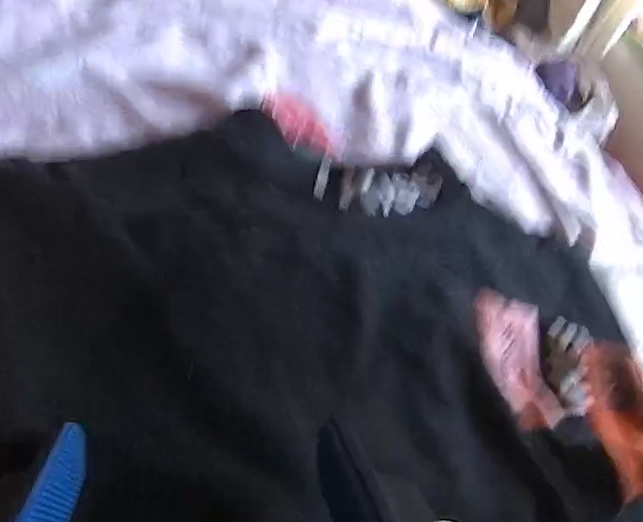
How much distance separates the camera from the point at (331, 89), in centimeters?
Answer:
37.4 centimetres
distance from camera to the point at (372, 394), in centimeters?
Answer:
17.0 centimetres
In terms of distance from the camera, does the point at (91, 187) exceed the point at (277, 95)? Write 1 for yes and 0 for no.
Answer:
0
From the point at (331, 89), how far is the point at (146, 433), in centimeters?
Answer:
30.9 centimetres
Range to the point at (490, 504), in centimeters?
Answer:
17.0 centimetres
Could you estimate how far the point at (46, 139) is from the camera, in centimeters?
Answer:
20.6 centimetres
